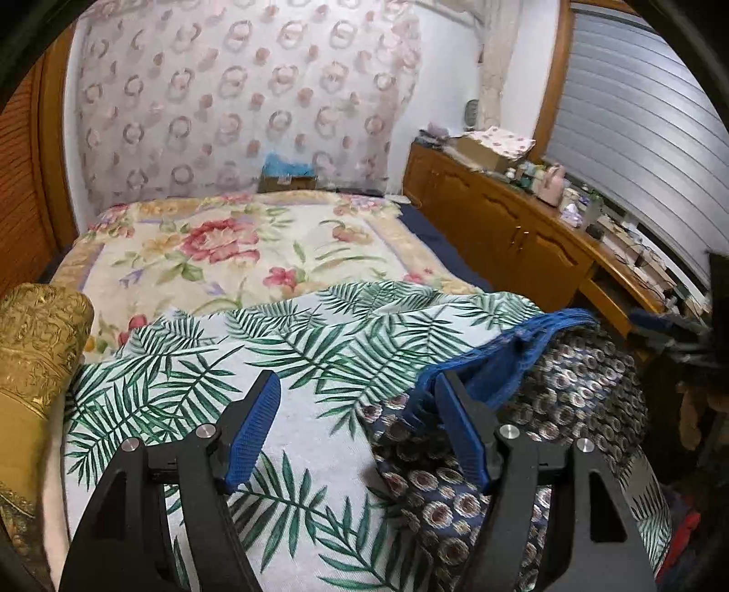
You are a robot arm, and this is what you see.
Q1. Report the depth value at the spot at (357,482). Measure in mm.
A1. 139

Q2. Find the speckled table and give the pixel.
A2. can't see any speckled table

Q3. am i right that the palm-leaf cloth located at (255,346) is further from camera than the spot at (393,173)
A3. nope

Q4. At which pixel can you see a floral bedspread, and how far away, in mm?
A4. (228,246), 774 millimetres

